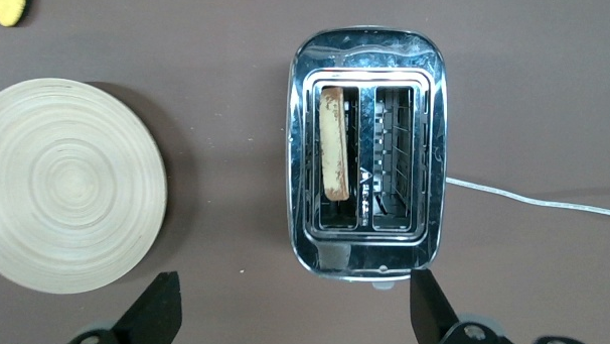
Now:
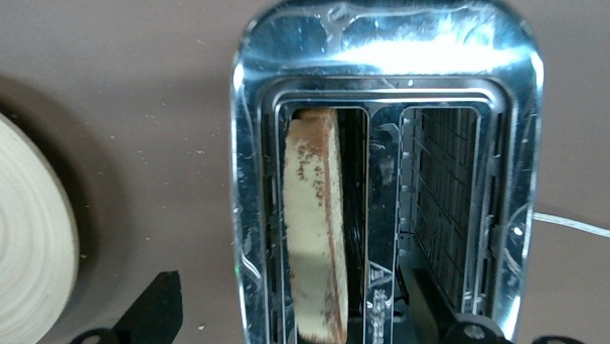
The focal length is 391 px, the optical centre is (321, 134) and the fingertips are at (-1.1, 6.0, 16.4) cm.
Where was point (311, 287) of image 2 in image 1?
[331, 158]
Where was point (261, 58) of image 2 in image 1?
[307, 60]
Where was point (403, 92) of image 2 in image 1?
[376, 78]
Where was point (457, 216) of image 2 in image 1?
[407, 149]
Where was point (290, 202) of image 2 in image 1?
[322, 120]
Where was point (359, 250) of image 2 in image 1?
[355, 160]
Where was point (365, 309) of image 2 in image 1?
[358, 196]
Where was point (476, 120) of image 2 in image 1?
[414, 94]
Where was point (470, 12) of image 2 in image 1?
[407, 40]
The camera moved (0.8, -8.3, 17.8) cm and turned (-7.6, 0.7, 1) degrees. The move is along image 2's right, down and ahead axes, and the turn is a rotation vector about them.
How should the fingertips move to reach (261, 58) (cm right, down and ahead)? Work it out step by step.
In image 1: (307, 60)
Lens distortion: small
Without the rotation = (307, 60) rotated by (7.6, -0.7, -1) degrees = (300, 5)
Shift in y = 5 - 58 = -53 px
Pixels from centre = 5 - 134 = -129 px
Depth = (focal length * move down - pixels from centre * move ahead) / shift = (391 * (-8.3) - (-129) * 17.8) / (-53) = (-3245.3 - (-2296.2)) / (-53) = -949.1 / (-53) = 17.9 cm
Right of the camera = (x - centre x) * depth / focal length = (261 - 321) * 17.9 / 391 = -2.7 cm
Down from the camera = (y - centre y) * depth / focal length = (58 - 134) * 17.9 / 391 = -3.5 cm
Offset = (right, down, depth) - fingertips = (-2.7, -3.5, 17.9) - (-1.1, 6.0, 16.4) = (-1.6, -9.5, 1.5) cm
Is that point where the fingertips would close? no
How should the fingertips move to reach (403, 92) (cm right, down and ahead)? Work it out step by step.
In image 1: (376, 78)
Lens distortion: small
Without the rotation = (376, 78) rotated by (7.6, -0.7, -1) degrees = (371, 23)
Shift in y = 23 - 92 = -69 px
Pixels from centre = 23 - 134 = -111 px
Depth = (focal length * move down - pixels from centre * move ahead) / shift = (391 * (-8.3) - (-111) * 17.8) / (-69) = (-3245.3 - (-1975.8)) / (-69) = -1269.5 / (-69) = 18.4 cm
Right of the camera = (x - centre x) * depth / focal length = (403 - 321) * 18.4 / 391 = 3.9 cm
Down from the camera = (y - centre y) * depth / focal length = (92 - 134) * 18.4 / 391 = -2.0 cm
Offset = (right, down, depth) - fingertips = (3.9, -2.0, 18.4) - (-1.1, 6.0, 16.4) = (5.0, -8.0, 2.0) cm
Is that point where the fingertips would close? no
